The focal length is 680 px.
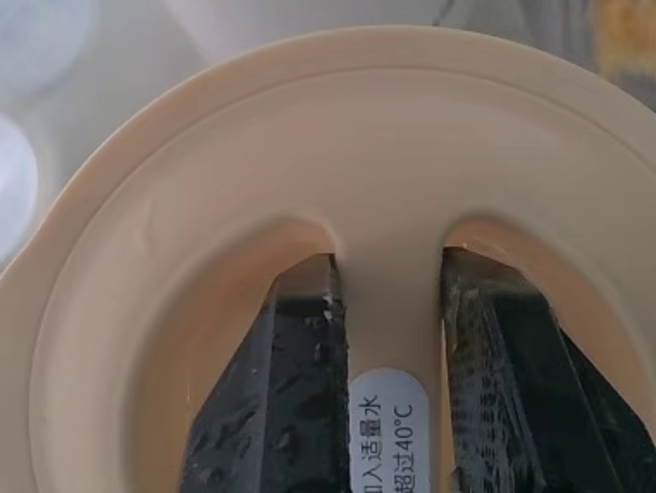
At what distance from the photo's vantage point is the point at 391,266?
101 millimetres

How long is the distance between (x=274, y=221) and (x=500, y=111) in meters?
0.038

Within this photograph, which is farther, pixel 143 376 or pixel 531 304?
pixel 143 376

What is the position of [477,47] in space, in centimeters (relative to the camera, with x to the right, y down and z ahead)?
(2.2, -3.0, 10.1)

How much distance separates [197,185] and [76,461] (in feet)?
0.153

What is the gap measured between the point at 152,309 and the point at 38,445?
2.8 cm

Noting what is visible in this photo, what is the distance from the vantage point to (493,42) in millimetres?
100

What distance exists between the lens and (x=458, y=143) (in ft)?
0.335

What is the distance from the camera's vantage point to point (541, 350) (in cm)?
7.2

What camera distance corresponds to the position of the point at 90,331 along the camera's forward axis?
104 millimetres

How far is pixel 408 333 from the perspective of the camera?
10.1cm

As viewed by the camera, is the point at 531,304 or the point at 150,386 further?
the point at 150,386

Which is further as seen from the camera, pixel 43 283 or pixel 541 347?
pixel 43 283

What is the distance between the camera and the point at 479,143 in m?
0.102

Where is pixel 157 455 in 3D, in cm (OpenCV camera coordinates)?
(-2.7, 3.3, 10.7)

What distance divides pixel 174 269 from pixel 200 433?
0.041m

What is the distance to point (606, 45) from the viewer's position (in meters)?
0.270

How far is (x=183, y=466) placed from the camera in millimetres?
64

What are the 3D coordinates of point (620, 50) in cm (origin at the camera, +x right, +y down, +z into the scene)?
(11.7, -7.9, 26.7)

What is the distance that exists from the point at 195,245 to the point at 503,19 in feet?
0.792
